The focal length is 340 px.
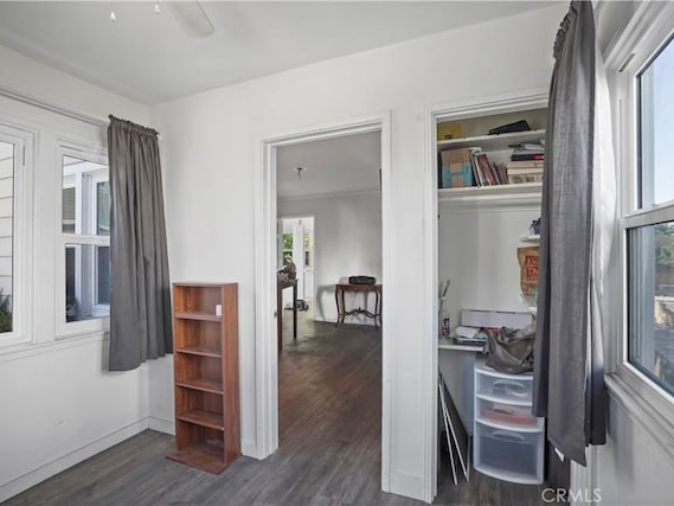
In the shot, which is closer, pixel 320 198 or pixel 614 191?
pixel 614 191

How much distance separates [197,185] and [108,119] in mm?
717

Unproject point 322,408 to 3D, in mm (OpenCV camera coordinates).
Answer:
(-128, 1354, 2999)

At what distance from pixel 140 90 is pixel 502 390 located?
3.14 metres

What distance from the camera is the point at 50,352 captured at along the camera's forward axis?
2.08m

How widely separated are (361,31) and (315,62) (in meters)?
0.39

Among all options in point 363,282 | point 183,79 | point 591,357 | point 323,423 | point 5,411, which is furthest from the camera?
point 363,282

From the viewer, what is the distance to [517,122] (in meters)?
2.16

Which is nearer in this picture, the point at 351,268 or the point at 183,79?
the point at 183,79

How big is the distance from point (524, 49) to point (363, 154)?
253 centimetres

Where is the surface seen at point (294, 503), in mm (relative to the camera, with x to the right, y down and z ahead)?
(-233, 1348, 1850)

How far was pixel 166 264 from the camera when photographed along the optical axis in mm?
2542

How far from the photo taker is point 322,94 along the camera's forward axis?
6.95 feet

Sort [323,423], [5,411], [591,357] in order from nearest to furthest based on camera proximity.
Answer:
[591,357] < [5,411] < [323,423]

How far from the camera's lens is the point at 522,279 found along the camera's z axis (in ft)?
7.54

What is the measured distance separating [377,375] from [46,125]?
3532 millimetres

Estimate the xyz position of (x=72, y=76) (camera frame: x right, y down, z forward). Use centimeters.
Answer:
(-172, -115, 219)

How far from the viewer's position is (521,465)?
2.06m

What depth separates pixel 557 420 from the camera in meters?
1.24

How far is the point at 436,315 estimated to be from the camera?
6.25ft

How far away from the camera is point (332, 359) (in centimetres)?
437

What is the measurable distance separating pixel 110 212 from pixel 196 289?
0.76 meters

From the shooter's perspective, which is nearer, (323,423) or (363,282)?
(323,423)
